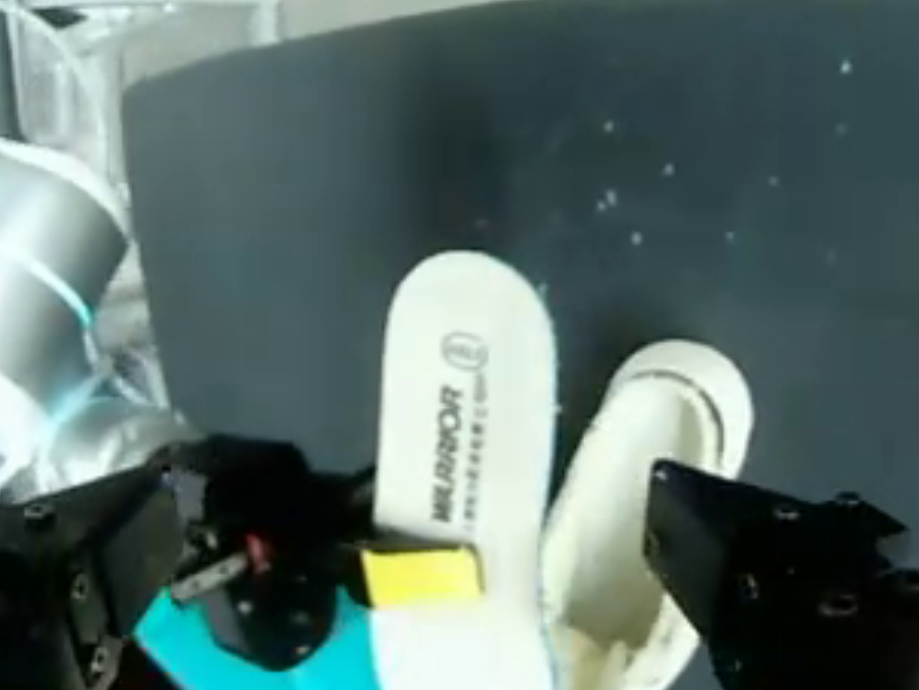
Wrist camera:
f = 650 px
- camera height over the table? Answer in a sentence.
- The camera is at 307mm.
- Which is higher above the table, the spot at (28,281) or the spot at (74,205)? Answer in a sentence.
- The spot at (28,281) is higher.
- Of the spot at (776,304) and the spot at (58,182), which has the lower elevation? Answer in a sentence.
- It's the spot at (776,304).
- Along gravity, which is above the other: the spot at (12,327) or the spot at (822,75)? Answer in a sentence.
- The spot at (12,327) is higher.
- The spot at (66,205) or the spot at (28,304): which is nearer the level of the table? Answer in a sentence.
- It's the spot at (66,205).
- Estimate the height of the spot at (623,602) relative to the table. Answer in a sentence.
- Its height is 32mm.
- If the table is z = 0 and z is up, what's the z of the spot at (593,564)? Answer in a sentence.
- Its height is 29mm.
